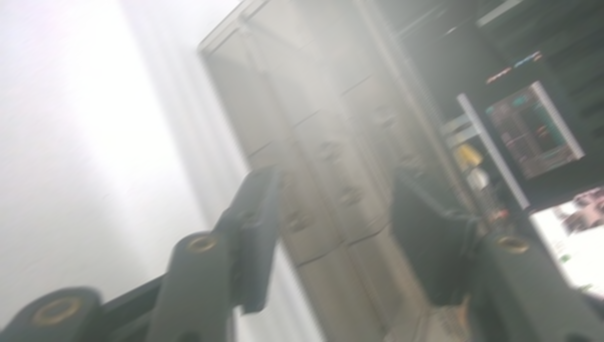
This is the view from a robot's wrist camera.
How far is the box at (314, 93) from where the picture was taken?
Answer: Roughly 16.6 centimetres
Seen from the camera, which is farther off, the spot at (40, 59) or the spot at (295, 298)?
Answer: The spot at (295, 298)
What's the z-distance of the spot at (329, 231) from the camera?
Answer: Roughly 16.6 centimetres
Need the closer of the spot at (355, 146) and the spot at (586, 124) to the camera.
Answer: The spot at (355, 146)
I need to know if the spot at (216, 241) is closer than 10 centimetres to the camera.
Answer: Yes
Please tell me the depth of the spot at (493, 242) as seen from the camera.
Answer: Roughly 6.5 centimetres
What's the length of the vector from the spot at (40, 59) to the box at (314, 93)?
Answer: Roughly 11.6 centimetres
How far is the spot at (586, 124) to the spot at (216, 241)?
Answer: Roughly 154.9 centimetres
